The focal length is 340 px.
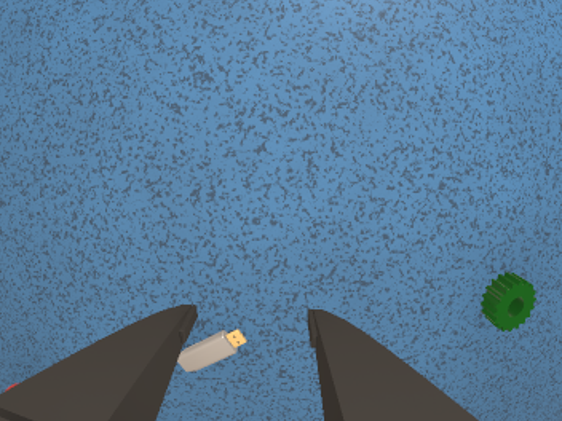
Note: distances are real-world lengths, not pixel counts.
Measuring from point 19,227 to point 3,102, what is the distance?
0.071 m

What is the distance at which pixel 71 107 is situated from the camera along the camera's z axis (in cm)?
14.2

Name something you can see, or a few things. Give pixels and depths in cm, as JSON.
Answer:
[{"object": "gear", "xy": [502, 299], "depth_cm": 14.4}, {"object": "plug", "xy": [211, 350], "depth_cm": 15.6}]

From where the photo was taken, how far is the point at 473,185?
0.148m

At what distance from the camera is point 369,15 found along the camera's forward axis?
135 mm

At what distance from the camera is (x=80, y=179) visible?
148 millimetres

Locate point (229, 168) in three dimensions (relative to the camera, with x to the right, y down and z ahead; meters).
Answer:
(-0.023, -0.018, 0.147)

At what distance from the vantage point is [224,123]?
144mm

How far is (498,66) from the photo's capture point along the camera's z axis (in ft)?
0.450

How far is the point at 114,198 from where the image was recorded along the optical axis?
0.492 ft

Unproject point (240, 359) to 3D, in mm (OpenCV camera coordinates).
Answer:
(-21, 77, 165)

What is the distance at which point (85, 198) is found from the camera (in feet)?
0.492
